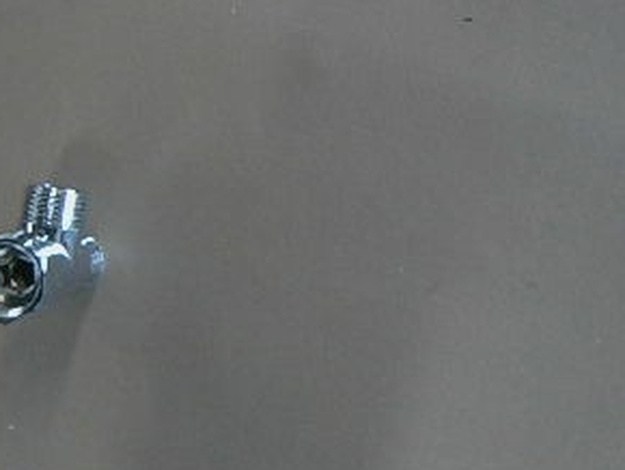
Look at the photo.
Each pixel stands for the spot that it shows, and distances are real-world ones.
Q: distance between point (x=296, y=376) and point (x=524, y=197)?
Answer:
About 9.9 centimetres.
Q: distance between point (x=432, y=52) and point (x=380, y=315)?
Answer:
About 9.1 centimetres.
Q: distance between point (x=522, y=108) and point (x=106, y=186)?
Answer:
About 14.6 centimetres.
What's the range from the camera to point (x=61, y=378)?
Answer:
35.6 centimetres or so.
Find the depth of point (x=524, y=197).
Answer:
Looks like 33.2 centimetres.
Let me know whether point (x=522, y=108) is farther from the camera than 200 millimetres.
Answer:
yep
